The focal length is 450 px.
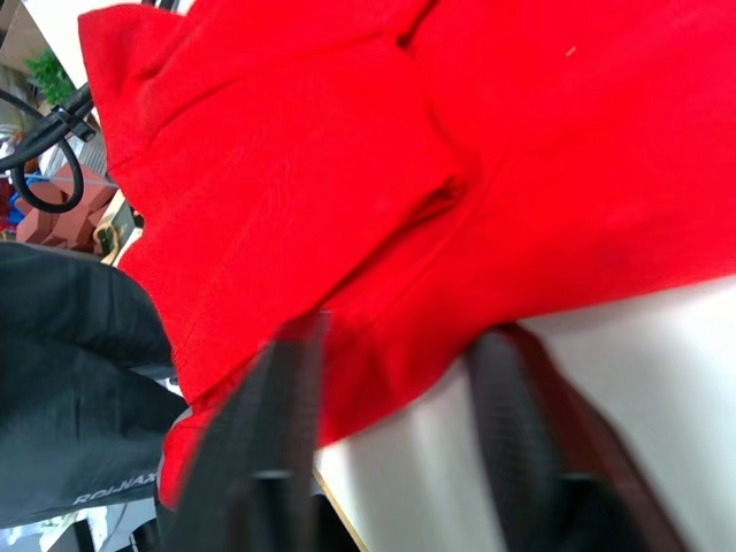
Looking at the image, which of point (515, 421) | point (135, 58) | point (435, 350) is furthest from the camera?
point (135, 58)

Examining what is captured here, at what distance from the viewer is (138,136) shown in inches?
6.09

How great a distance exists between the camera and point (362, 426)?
0.104 meters

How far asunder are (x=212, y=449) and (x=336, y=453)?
0.048 meters

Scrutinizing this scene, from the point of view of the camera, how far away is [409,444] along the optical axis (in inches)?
4.11

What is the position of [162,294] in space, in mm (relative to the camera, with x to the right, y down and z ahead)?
(-62, 7, 135)

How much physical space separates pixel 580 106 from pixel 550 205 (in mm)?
21

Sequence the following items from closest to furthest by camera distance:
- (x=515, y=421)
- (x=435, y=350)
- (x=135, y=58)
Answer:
(x=515, y=421), (x=435, y=350), (x=135, y=58)

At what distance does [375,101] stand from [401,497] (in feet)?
0.307

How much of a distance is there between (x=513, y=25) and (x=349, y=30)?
0.043 metres

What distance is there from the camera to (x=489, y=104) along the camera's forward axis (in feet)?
0.316

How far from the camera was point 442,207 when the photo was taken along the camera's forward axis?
0.095m

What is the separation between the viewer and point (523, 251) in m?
0.087

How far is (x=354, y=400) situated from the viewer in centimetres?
10.3

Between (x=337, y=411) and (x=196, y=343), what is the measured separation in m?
0.045

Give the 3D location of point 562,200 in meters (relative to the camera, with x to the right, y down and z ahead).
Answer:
(0.037, -0.014, 0.085)

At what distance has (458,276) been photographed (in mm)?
92

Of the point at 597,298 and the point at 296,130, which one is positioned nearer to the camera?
the point at 597,298

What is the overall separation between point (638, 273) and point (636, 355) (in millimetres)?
15

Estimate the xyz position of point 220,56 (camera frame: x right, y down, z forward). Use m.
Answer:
(-0.047, -0.068, 0.140)

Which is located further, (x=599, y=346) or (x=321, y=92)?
(x=321, y=92)

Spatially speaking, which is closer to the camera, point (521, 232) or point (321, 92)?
point (521, 232)

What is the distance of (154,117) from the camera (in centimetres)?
15.2
